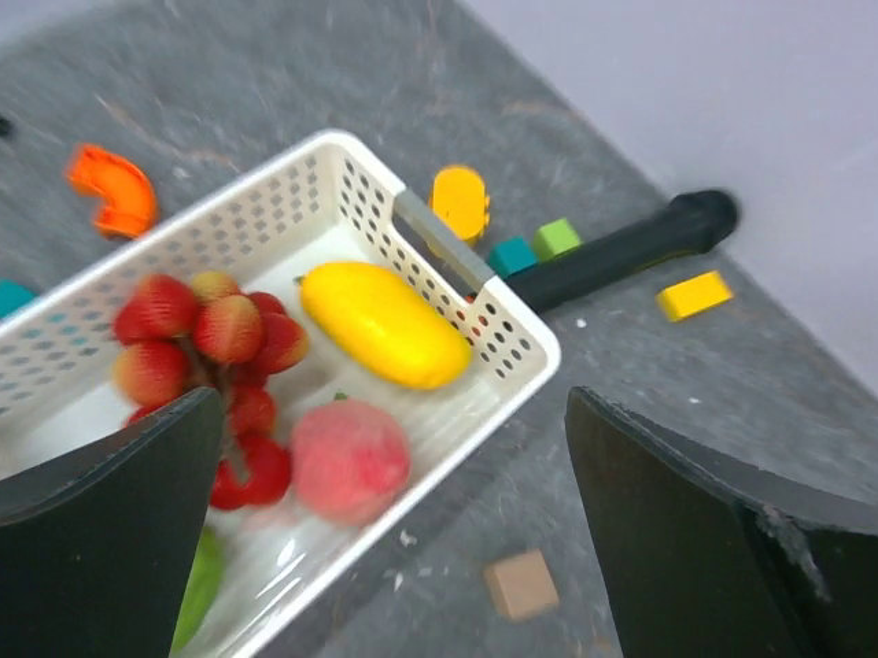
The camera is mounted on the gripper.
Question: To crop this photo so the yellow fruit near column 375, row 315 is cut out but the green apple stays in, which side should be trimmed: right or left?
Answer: right

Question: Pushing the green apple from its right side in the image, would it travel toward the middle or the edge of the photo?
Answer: the edge

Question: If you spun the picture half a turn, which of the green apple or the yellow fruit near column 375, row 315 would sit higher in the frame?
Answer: the green apple

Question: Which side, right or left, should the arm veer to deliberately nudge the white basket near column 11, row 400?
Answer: left

